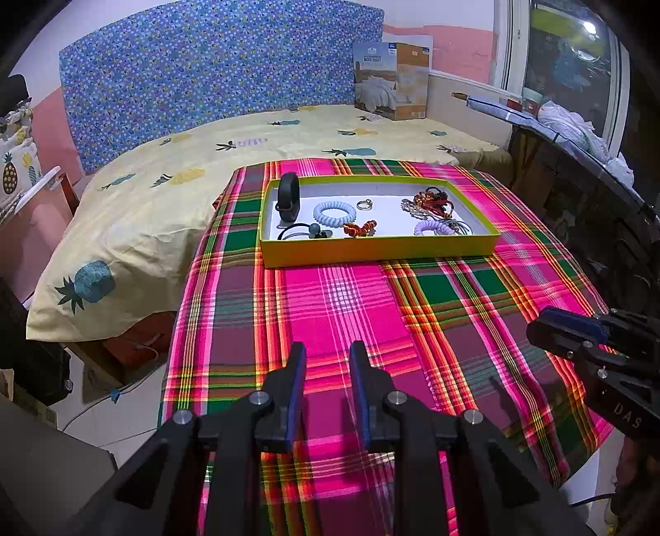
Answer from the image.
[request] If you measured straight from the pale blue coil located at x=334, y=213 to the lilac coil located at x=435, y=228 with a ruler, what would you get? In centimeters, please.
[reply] ~13.2 centimeters
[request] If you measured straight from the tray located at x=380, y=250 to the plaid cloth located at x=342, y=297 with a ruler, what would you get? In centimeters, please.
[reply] ~6.3 centimeters
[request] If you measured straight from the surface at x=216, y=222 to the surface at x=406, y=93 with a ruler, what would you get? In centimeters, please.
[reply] ~145.6 centimeters
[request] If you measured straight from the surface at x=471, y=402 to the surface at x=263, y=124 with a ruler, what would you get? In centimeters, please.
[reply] ~131.1 centimeters
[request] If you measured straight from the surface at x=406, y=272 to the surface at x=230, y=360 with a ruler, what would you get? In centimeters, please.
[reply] ~18.5 centimeters
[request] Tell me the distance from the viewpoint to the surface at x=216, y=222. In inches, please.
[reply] ~12.1 inches
